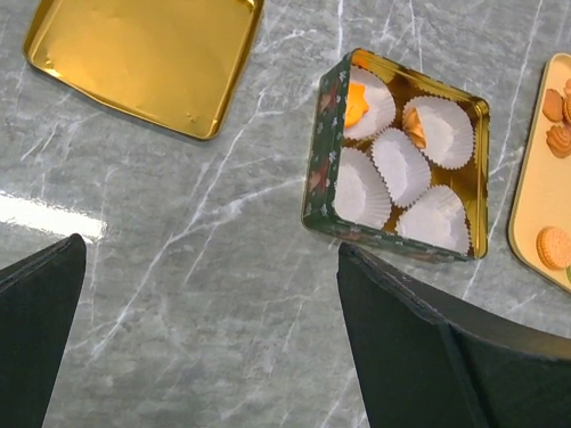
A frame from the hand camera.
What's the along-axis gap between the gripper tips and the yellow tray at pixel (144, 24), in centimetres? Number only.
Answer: 29.5
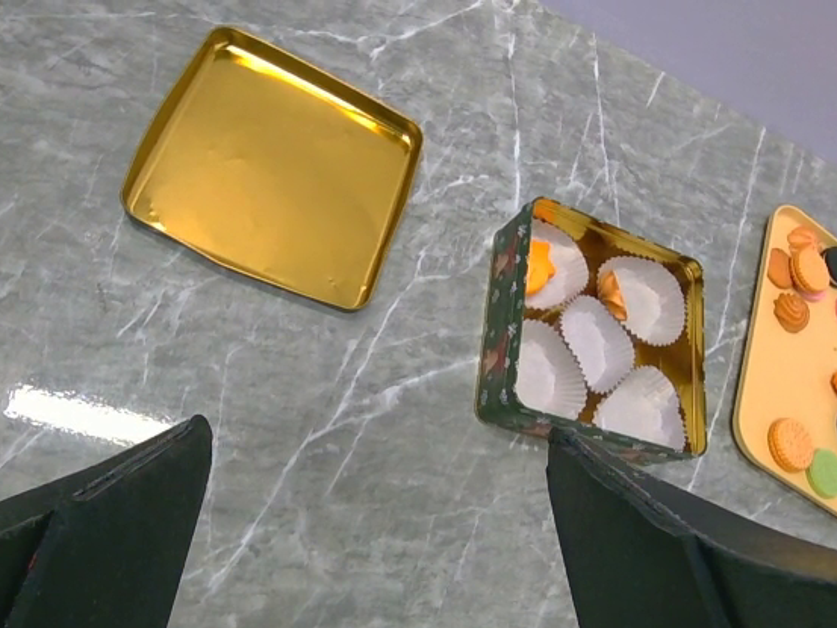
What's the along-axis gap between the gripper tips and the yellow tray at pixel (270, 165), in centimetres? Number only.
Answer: 30.1
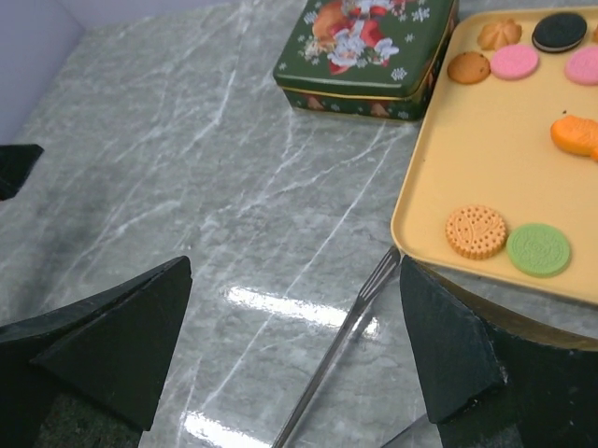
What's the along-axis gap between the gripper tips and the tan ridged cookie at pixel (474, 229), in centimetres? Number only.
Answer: 11.6
